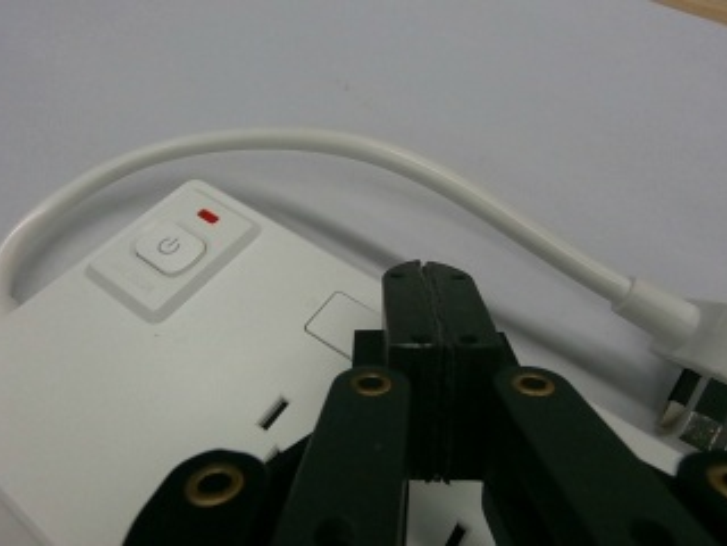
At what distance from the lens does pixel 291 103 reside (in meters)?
0.213

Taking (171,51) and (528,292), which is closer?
(528,292)

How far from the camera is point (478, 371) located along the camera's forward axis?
75mm

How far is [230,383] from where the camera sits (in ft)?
0.359

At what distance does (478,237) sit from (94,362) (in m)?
0.117

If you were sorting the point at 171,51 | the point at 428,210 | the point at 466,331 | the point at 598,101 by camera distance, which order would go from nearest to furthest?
the point at 466,331 < the point at 428,210 < the point at 598,101 < the point at 171,51

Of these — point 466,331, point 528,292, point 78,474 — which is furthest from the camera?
point 528,292

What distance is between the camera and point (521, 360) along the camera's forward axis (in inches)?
5.46

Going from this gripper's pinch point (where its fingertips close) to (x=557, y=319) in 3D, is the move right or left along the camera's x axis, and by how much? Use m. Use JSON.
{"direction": "right", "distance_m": 0.046}

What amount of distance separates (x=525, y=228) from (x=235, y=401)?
0.080 meters

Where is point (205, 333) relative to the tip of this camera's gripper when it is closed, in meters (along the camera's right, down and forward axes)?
(-0.050, 0.008, 0.005)

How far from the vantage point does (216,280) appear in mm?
126

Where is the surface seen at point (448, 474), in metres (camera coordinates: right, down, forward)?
(0.013, 0.032, 0.077)

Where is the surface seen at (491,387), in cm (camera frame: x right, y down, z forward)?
(1.9, 1.7, 7.1)

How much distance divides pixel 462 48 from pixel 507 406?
0.219m

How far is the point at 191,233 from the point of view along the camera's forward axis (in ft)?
0.440

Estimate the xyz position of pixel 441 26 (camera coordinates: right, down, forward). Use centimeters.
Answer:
(4.1, -12.8, 25.3)

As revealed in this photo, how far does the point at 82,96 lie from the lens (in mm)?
217

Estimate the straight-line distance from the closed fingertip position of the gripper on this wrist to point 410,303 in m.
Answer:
0.024

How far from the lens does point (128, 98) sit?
215 millimetres

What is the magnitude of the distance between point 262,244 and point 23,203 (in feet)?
0.343

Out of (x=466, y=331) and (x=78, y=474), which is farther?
(x=78, y=474)

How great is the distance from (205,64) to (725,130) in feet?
0.759

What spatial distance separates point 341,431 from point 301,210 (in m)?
0.122

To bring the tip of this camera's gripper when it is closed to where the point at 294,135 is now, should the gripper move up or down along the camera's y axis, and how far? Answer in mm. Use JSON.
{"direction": "up", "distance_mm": 48}

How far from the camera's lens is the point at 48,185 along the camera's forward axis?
18.3 cm

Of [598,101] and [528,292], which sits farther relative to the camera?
[598,101]
